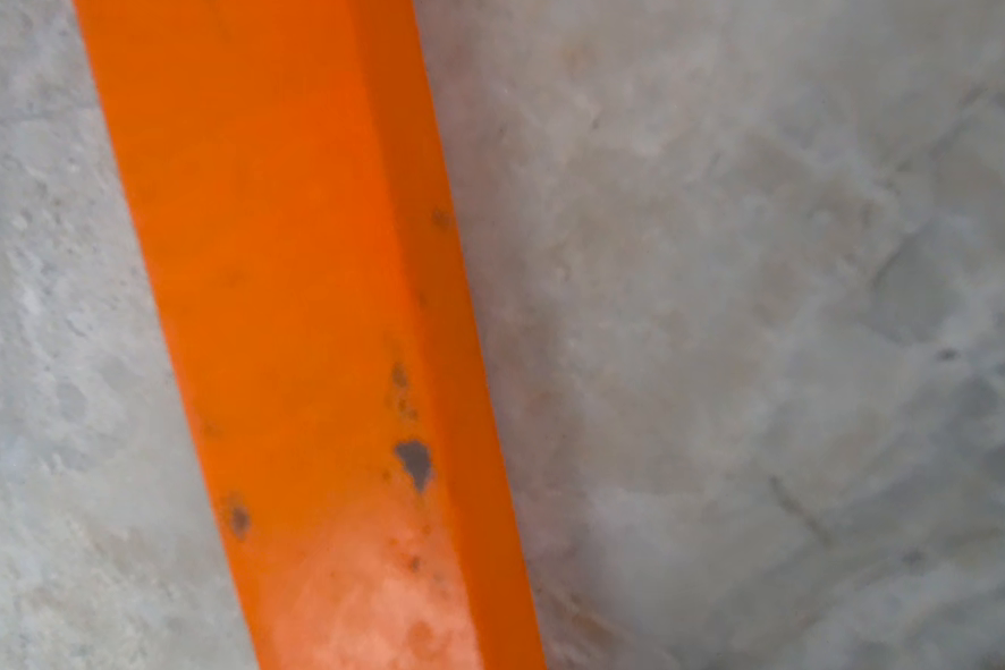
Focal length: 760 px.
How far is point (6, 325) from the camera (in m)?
0.105
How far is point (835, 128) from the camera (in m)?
0.064
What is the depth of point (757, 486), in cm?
7.4
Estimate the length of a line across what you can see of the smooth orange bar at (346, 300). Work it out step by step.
Real span ≈ 3.0 cm
Opposite edges: (170, 348), (464, 268)
Apparent span = √((464 - 170)² + (348 - 268)²) = 305 px
